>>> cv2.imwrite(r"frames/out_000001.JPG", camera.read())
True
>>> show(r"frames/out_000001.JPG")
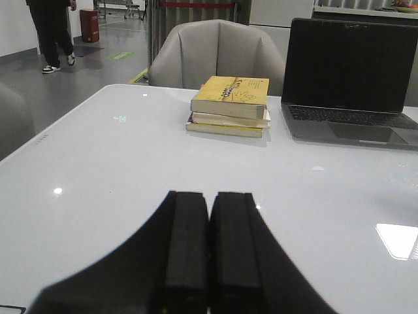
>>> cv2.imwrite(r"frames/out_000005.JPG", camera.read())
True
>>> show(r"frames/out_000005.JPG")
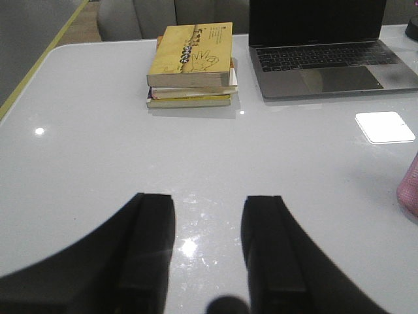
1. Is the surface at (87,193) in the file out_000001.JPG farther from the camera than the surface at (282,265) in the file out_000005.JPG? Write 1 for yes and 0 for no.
1
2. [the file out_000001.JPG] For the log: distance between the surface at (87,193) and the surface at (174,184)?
About 11.7 centimeters
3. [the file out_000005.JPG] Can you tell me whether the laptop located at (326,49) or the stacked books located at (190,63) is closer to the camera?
The stacked books
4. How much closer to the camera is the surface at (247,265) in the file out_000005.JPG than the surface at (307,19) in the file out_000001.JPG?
67.0 centimeters
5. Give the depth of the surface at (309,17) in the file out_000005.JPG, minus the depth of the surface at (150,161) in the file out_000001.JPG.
19.4 centimeters
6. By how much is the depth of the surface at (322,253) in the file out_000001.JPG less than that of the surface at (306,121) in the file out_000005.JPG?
18.7 centimeters
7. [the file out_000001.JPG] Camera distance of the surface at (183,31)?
About 114.4 centimeters
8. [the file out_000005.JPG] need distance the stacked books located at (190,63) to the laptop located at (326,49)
About 33.1 centimeters
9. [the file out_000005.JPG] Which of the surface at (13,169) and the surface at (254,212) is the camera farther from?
The surface at (13,169)
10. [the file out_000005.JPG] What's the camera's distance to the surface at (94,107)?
About 60.0 centimeters
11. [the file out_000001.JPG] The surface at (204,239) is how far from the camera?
About 8.6 centimeters
